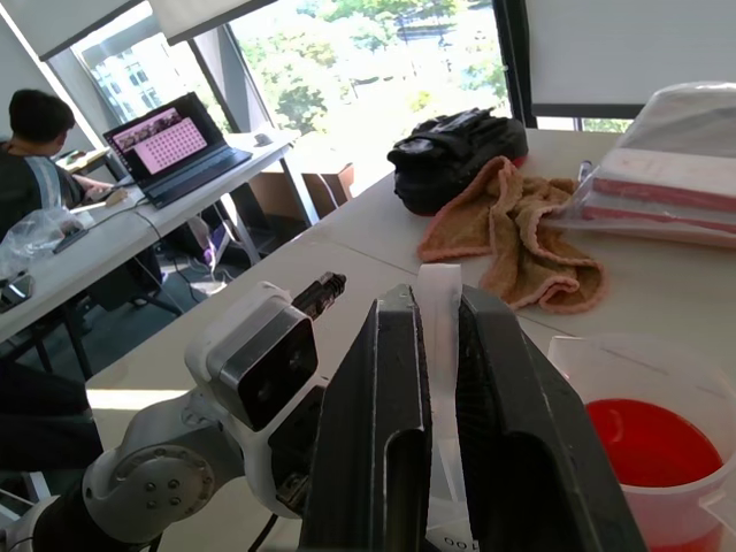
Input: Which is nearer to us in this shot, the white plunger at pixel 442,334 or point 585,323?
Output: the white plunger at pixel 442,334
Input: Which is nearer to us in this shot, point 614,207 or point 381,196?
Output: point 614,207
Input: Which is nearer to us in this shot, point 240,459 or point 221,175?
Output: point 240,459
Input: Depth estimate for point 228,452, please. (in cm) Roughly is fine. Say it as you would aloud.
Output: twenty-four centimetres
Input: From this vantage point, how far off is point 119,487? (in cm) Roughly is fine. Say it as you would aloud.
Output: twenty-four centimetres
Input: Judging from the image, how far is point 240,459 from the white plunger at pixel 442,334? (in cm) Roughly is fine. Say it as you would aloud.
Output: nineteen centimetres
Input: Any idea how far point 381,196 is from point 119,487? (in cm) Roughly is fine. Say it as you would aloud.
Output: sixty-two centimetres
